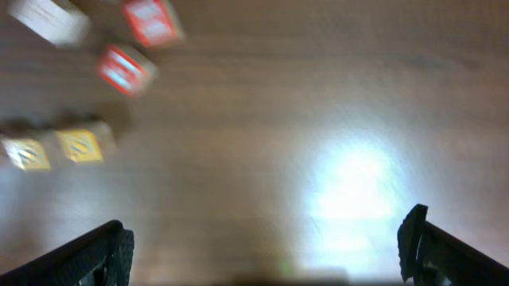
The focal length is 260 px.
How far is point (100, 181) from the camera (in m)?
0.302
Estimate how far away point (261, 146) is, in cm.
28.9
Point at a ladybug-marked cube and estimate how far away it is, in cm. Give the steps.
Location: (128, 71)
Opposite edges: (113, 86), (138, 52)
Apparent size = sqrt((138 - 113)**2 + (86 - 52)**2) = 42 px
Actual size ~ 3.8 cm
Depth = focal length * actual size / apparent size = 260 * 3.8 / 42 = 23.5 cm
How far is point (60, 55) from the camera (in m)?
0.246
